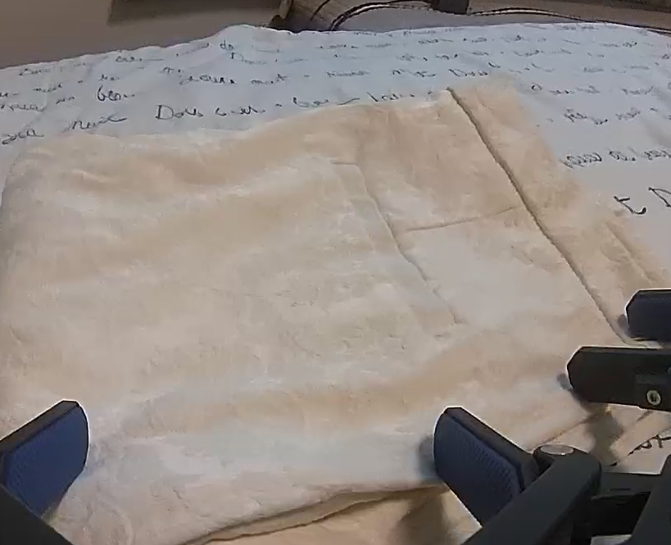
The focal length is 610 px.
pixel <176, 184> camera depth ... 10 inches
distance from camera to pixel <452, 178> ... 10 inches
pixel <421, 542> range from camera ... 5 inches
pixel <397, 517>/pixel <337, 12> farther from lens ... Pixel <337, 12>
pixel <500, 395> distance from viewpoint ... 7 inches
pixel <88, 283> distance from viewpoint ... 8 inches
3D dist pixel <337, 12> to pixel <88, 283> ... 38 inches
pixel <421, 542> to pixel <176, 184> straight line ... 7 inches
